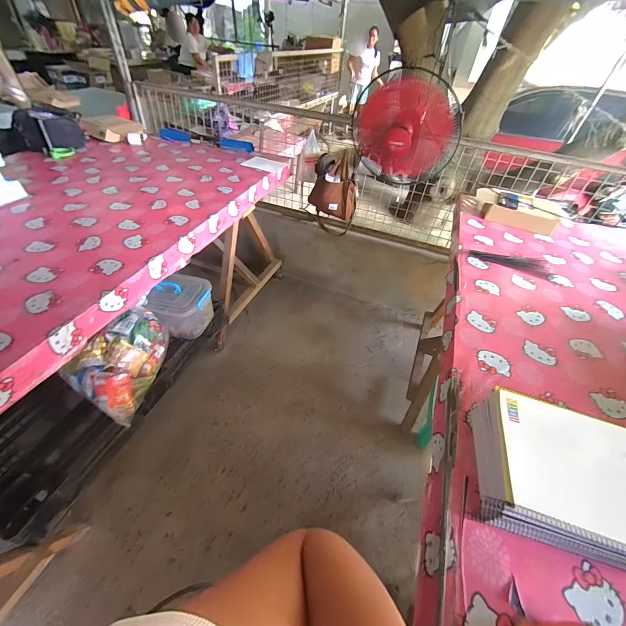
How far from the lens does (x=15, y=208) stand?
3.383 ft

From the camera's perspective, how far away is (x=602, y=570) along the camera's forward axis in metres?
0.444

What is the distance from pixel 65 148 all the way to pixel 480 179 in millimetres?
2073

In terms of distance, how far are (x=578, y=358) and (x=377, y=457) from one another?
2.955ft

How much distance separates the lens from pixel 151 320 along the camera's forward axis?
1.133 metres

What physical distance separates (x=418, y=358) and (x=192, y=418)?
1185 mm

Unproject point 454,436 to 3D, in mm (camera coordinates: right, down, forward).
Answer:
(277, 243, 565)

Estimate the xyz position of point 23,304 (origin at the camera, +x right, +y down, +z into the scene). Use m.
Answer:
(-0.734, -0.021, 0.728)

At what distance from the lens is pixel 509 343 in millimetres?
763

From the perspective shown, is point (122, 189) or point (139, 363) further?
point (122, 189)

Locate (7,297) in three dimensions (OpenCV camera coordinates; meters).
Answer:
(-0.791, -0.041, 0.743)

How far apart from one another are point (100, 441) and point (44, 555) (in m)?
0.317

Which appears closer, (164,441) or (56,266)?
(56,266)

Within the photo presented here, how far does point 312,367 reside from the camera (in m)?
1.661

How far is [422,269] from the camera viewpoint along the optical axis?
181.4 centimetres

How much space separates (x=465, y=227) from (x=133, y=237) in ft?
4.147

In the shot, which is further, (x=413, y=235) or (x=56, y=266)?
(x=413, y=235)

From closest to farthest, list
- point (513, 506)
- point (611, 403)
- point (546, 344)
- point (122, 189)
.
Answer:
point (513, 506) → point (611, 403) → point (546, 344) → point (122, 189)

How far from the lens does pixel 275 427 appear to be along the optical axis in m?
1.392

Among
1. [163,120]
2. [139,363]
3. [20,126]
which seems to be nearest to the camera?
[139,363]

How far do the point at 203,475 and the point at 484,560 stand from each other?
1.124 meters

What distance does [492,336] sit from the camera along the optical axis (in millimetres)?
774

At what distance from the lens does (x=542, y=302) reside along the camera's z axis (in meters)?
0.900
